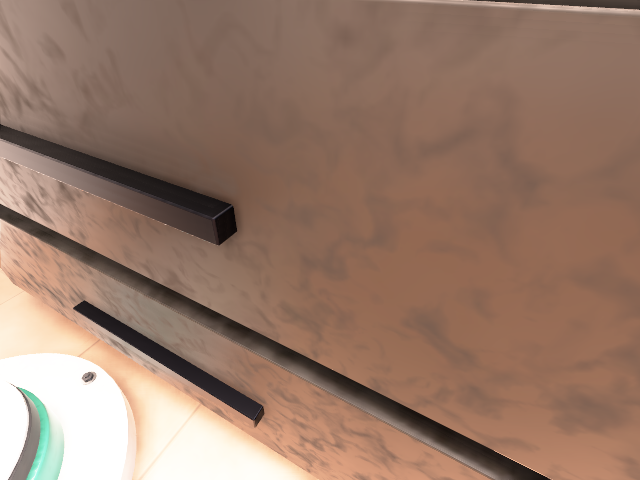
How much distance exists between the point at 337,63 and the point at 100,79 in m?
0.175

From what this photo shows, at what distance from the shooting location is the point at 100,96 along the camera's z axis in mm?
222

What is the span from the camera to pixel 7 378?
1.950 feet

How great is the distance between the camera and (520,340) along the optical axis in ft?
0.557

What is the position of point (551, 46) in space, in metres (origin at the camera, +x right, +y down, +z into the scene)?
(0.075, -0.063, 0.103)

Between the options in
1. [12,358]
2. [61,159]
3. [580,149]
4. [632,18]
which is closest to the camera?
[632,18]

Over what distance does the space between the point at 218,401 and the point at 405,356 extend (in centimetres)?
30.2

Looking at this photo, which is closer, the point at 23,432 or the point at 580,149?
the point at 580,149

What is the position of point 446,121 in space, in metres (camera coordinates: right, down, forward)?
(0.051, -0.048, 0.129)

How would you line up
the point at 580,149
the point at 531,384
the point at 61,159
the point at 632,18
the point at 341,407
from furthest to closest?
the point at 341,407
the point at 61,159
the point at 531,384
the point at 580,149
the point at 632,18

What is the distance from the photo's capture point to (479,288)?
0.164 m

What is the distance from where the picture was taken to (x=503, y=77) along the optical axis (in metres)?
0.113

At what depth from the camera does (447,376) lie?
212 mm

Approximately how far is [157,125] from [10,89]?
178mm

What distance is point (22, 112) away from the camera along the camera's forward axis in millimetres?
285

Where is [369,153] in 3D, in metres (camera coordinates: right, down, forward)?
(0.024, -0.041, 0.152)

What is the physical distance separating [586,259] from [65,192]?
1.421 ft

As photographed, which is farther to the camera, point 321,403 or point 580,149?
point 321,403

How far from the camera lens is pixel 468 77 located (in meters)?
0.118

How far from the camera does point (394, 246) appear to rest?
0.175 meters

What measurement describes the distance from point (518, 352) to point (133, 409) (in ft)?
2.243

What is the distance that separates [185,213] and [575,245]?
21.6cm

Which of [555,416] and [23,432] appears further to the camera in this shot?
[23,432]
